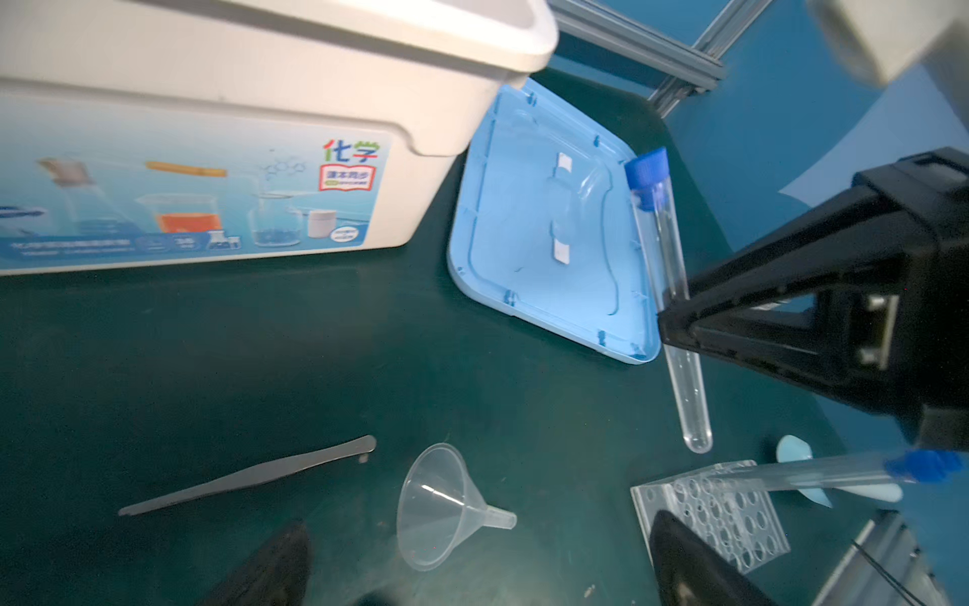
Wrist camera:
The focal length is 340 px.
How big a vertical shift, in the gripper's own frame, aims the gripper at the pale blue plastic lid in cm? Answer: Shift 1.8 centimeters up to line up.
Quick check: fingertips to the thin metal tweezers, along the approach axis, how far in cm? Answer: 7.7 centimeters forward.
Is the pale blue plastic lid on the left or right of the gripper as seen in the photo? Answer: Going by the photo, right.
